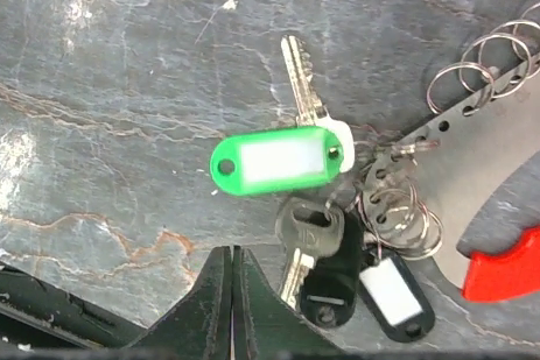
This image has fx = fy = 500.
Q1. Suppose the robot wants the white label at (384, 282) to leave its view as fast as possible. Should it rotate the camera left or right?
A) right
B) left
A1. B) left

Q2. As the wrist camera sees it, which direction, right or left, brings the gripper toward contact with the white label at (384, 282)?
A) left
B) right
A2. B) right

